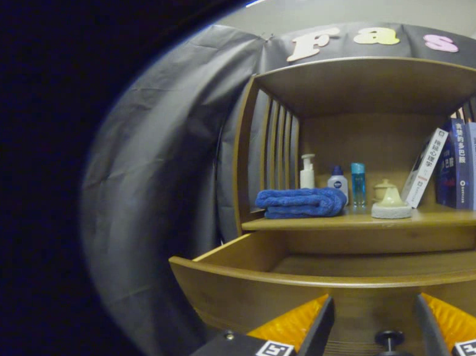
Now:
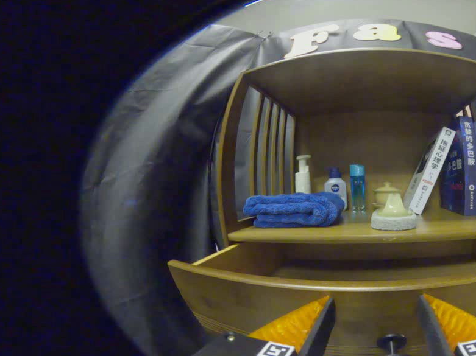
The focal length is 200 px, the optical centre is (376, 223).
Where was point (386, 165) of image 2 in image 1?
[385, 163]
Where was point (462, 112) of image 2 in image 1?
[455, 114]
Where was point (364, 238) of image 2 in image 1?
[365, 225]
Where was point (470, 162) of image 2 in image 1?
[461, 160]
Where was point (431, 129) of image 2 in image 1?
[426, 130]
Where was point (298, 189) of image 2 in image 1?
[303, 185]
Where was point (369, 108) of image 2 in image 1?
[368, 110]
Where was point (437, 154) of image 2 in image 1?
[431, 153]
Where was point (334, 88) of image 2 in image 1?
[337, 92]
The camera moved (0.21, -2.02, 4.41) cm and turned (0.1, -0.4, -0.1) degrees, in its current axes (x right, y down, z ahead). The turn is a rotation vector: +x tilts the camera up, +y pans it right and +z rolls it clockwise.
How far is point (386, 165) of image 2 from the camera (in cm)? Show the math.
Same point in image 1: (385, 163)
Lens distortion: too large to triangulate
Depth by eye ≈ 59.9 cm
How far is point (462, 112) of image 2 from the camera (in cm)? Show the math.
Same point in image 1: (455, 114)
Lens distortion: too large to triangulate
Depth by eye ≈ 50.4 cm
